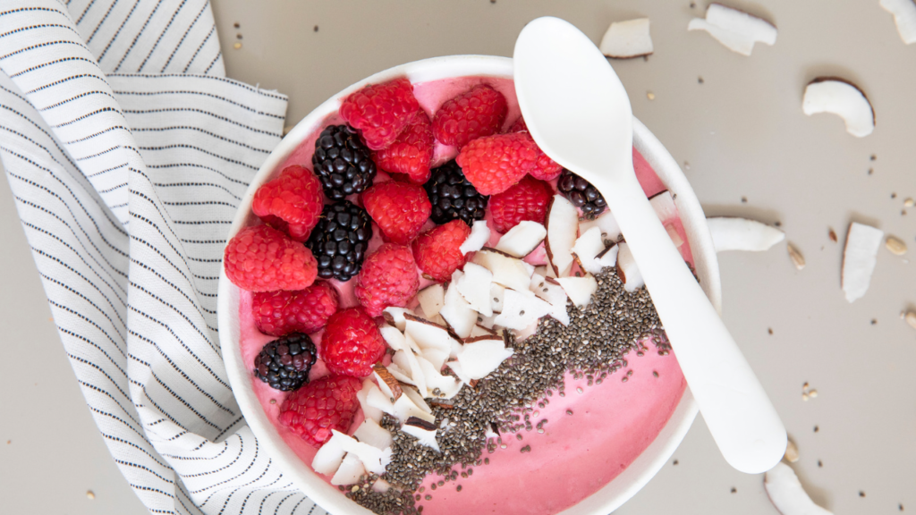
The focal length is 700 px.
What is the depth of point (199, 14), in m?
0.238
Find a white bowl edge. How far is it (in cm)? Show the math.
Position in the image: (433, 73)
Endpoints: (217, 316), (719, 282)
Size in the image = √((719 - 217)² + (316 - 282)²) = 503 px
True size ≈ 14.3 cm
Distance from the camera = focal length · true size / size in the image = 700 · 14.3 / 503 = 19.9 cm
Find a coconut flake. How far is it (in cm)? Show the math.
Position in the image: (561, 234)
Endpoints: (557, 276), (564, 197)
Size in the image = √((564 - 557)² + (276 - 197)²) = 79 px
True size ≈ 2.3 cm
Distance from the camera = focal length · true size / size in the image = 700 · 2.3 / 79 = 20.4 cm
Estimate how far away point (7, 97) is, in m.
0.218
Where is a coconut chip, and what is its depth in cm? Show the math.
Position in the image: (840, 104)
Endpoints: (807, 86), (874, 122)
Size in the image = √((874 - 807)² + (122 - 86)²) = 76 px
True size ≈ 2.6 cm
Distance from the camera = focal length · true size / size in the image = 700 · 2.6 / 76 = 23.9 cm
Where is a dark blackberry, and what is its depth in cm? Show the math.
Position in the image: (341, 240)
Endpoints: (332, 277), (349, 200)
Size in the image = √((349 - 332)² + (277 - 200)²) = 79 px
True size ≈ 2.2 cm
Distance from the camera = focal length · true size / size in the image = 700 · 2.2 / 79 = 19.5 cm
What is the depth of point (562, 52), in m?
0.189
